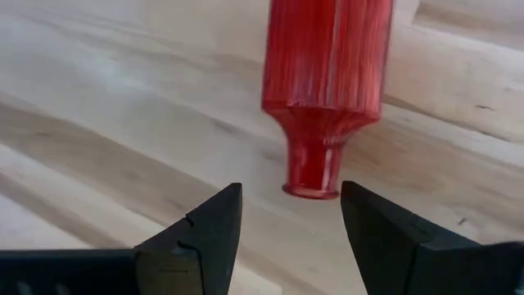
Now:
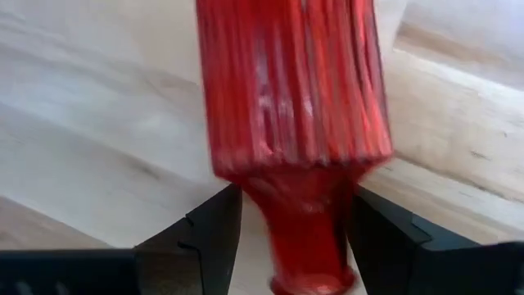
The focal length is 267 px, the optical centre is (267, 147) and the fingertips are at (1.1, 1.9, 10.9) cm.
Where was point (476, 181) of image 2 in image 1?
[482, 128]
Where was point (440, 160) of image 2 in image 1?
[450, 112]
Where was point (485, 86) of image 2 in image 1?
[492, 50]
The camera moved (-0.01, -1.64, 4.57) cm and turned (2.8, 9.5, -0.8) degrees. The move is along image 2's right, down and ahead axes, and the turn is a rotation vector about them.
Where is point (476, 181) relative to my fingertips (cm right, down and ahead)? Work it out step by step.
In image 1: (482, 128)
Lens distortion: small
Corrected for the turn = (482, 128) rotated by (-2.8, -9.5, 0.8) degrees = (417, 145)
Shift in x = 417 - 476 = -59 px
Pixels from centre = 417 - 267 = 150 px
Depth = (focal length * move right - pixels from centre * move ahead) / shift = (267 * (-0.01) - 150 * 4.57) / (-59) = (-2.67 - 685.5) / (-59) = -688.17 / (-59) = 11.7 cm
Right of the camera = (x - centre x) * depth / focal length = (476 - 267) * 11.7 / 267 = 9.2 cm
Down from the camera = (y - centre y) * depth / focal length = (181 - 147) * 11.7 / 267 = 1.5 cm
From the fingertips = (right, down, depth) - fingertips = (9.2, 1.5, 11.7) - (1.1, 1.9, 10.9) = (8.1, -0.4, 0.8) cm
Between the fingers? no
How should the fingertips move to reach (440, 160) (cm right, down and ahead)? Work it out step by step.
In image 1: (450, 112)
Lens distortion: small
Corrected for the turn = (450, 112) rotated by (-2.8, -9.5, 0.8) degrees = (391, 130)
Shift in x = 391 - 440 = -49 px
Pixels from centre = 391 - 267 = 124 px
Depth = (focal length * move right - pixels from centre * move ahead) / shift = (267 * (-0.01) - 124 * 4.57) / (-49) = (-2.67 - 566.68) / (-49) = -569.35 / (-49) = 11.6 cm
Right of the camera = (x - centre x) * depth / focal length = (440 - 267) * 11.6 / 267 = 7.5 cm
Down from the camera = (y - centre y) * depth / focal length = (160 - 147) * 11.6 / 267 = 0.6 cm
From the fingertips = (right, down, depth) - fingertips = (7.5, 0.6, 11.6) - (1.1, 1.9, 10.9) = (6.4, -1.3, 0.7) cm
Between the fingers? no
